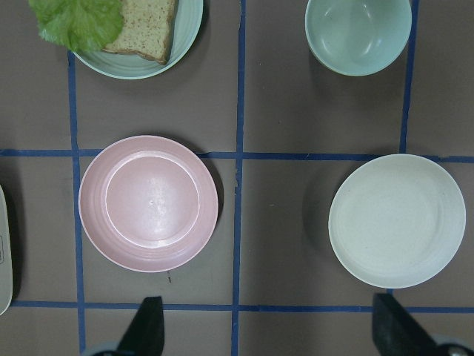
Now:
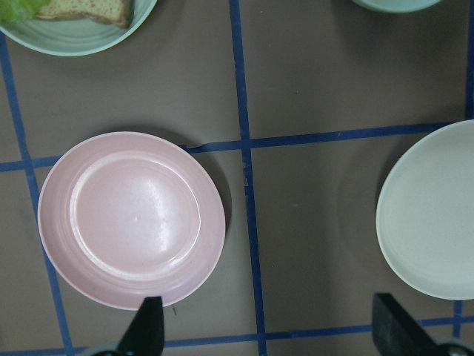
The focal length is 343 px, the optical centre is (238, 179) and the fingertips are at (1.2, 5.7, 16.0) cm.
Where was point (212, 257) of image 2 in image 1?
[205, 237]
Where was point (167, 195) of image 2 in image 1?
[177, 187]
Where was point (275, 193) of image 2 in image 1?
[257, 194]
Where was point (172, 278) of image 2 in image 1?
[172, 251]
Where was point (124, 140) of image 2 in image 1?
[151, 142]
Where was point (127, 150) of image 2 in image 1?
[152, 149]
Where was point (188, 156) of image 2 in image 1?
[197, 159]
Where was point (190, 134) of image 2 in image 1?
[199, 144]
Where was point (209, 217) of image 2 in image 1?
[206, 207]
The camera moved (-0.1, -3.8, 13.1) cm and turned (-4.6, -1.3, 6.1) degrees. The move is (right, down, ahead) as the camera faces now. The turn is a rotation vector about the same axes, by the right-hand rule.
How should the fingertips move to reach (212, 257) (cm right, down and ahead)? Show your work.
Same point in image 1: (205, 237)
Lens distortion: small
Without the rotation = (205, 237) rotated by (4.6, 1.3, -6.1) degrees = (218, 212)
Shift in y = 212 - 257 = -45 px
Pixels from centre = 212 - 179 = 33 px
Depth = (focal length * move down - pixels from centre * move ahead) / shift = (343 * (-3.8) - 33 * 13.1) / (-45) = (-1303.4 - 432.3) / (-45) = -1735.7 / (-45) = 38.6 cm
Right of the camera = (x - centre x) * depth / focal length = (212 - 238) * 38.6 / 343 = -2.9 cm
Down from the camera = (y - centre y) * depth / focal length = (257 - 179) * 38.6 / 343 = 8.8 cm
From the fingertips = (right, down, depth) - fingertips = (-2.9, 8.8, 38.6) - (1.2, 5.7, 16.0) = (-4.1, 3.1, 22.6) cm
Between the fingers? no
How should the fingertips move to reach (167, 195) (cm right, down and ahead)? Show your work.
Same point in image 1: (177, 187)
Lens distortion: small
Without the rotation = (177, 187) rotated by (4.6, 1.3, -6.1) degrees = (185, 166)
Shift in y = 166 - 195 = -29 px
Pixels from centre = 166 - 179 = -13 px
Depth = (focal length * move down - pixels from centre * move ahead) / shift = (343 * (-3.8) - (-13) * 13.1) / (-29) = (-1303.4 - (-170.3)) / (-29) = -1133.1 / (-29) = 39.1 cm
Right of the camera = (x - centre x) * depth / focal length = (167 - 238) * 39.1 / 343 = -8.1 cm
Down from the camera = (y - centre y) * depth / focal length = (195 - 179) * 39.1 / 343 = 1.8 cm
From the fingertips = (right, down, depth) - fingertips = (-8.1, 1.8, 39.1) - (1.2, 5.7, 16.0) = (-9.3, -3.9, 23.1) cm
Between the fingers? no
